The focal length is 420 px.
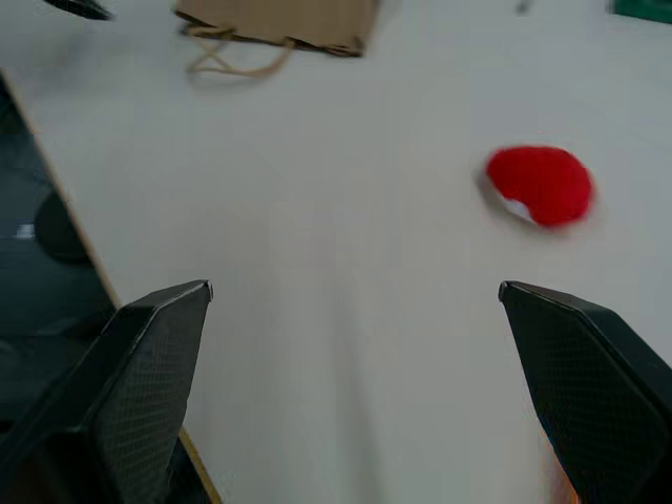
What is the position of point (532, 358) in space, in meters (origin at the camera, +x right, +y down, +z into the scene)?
(0.043, 0.023, 0.087)

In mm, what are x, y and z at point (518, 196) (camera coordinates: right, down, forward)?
(123, -36, 270)

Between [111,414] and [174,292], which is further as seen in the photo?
[174,292]

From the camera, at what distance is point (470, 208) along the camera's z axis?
28.8 cm

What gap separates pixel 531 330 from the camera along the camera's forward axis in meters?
0.088

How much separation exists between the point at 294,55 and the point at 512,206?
25.9cm

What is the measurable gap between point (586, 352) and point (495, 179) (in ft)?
0.762

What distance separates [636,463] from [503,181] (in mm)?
243

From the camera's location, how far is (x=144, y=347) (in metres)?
0.067

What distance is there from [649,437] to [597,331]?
17 mm

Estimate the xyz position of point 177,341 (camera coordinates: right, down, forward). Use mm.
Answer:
(-30, 18, 81)

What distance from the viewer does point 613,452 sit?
0.206 ft

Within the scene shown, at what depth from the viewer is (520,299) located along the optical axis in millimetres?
94

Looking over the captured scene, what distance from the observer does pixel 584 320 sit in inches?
2.78

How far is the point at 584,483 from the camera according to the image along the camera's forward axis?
6.9 cm

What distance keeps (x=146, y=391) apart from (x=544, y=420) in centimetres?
7.5

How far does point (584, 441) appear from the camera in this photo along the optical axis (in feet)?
0.228

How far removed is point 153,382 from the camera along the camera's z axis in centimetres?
6.9
